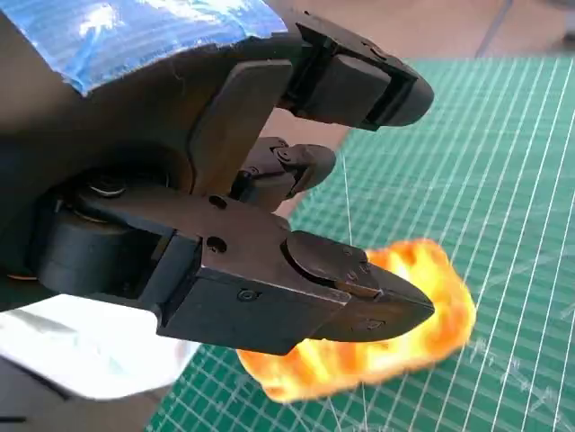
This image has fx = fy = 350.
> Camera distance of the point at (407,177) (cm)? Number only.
25.6
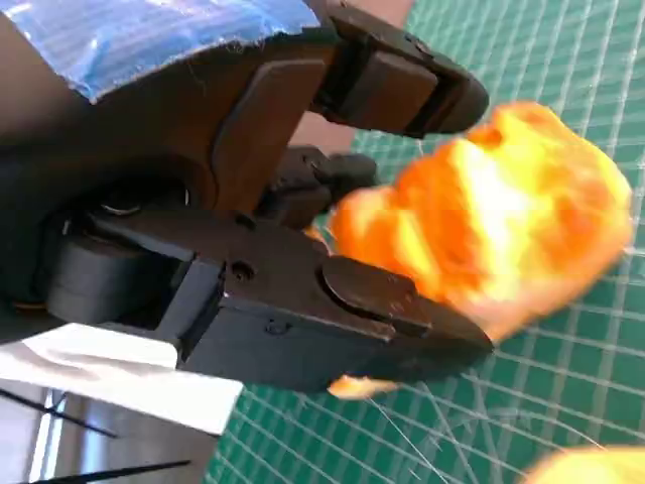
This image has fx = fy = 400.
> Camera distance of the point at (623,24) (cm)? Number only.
14.4
